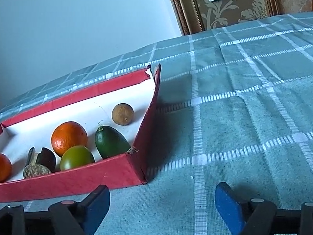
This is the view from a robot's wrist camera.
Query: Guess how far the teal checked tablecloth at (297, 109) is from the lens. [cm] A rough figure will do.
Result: 22 cm, roughly.
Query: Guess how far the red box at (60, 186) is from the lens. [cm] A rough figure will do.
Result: 21 cm, roughly.
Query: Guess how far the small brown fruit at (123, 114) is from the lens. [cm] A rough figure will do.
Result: 28 cm, roughly.
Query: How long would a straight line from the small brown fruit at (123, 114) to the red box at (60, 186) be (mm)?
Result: Somewhere around 113 mm.
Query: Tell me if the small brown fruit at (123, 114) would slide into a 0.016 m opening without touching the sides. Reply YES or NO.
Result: NO
